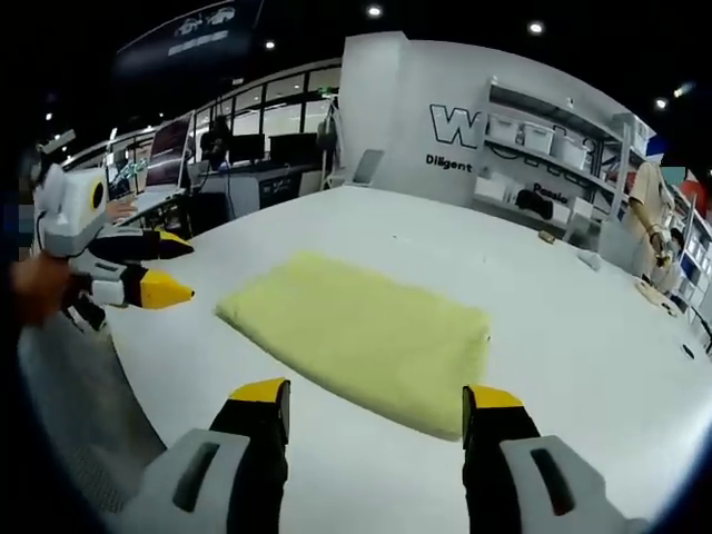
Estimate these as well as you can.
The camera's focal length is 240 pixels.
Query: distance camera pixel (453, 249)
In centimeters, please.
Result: 54.9
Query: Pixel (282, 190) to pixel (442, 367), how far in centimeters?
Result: 237.0
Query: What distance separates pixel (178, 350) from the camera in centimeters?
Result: 21.3
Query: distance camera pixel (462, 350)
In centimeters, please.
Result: 25.8
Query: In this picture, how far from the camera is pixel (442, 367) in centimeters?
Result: 23.9
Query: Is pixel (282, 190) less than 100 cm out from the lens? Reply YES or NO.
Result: NO
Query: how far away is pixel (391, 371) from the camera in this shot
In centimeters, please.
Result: 24.0
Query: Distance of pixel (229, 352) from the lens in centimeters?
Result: 23.2
